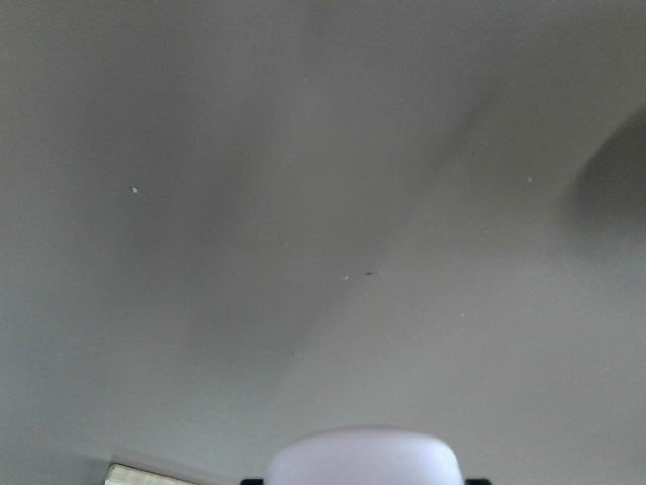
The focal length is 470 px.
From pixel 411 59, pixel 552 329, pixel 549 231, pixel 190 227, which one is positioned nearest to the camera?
pixel 411 59

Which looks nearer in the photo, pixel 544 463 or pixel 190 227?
pixel 190 227

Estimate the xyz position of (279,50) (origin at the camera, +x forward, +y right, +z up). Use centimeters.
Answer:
(20.6, -2.0, 8.4)

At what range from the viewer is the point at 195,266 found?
0.953 ft

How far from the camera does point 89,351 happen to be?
0.353m

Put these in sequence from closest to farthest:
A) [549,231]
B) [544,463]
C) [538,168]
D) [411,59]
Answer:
[411,59]
[538,168]
[549,231]
[544,463]

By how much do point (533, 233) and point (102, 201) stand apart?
0.241 metres

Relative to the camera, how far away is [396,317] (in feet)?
0.989

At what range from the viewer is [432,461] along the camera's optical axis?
0.419 feet

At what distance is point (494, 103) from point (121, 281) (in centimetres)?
24.5

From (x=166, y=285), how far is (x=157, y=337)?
55 mm

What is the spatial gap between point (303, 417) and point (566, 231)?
0.247 m

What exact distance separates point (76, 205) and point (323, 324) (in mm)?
168

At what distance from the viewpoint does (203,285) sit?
0.985 ft

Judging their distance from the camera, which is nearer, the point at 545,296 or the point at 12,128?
the point at 12,128

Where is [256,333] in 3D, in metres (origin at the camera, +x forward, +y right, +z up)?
(0.324, -0.047, -0.064)

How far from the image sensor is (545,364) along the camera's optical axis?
31.4 centimetres

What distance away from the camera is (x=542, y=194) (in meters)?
0.237

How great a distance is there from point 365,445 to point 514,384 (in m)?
0.243

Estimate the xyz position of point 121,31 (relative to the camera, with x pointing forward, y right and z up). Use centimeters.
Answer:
(20.8, -9.0, 9.3)

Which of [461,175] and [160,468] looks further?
[160,468]

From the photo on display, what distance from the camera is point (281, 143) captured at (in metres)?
0.234

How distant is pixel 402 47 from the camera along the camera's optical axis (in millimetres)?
201
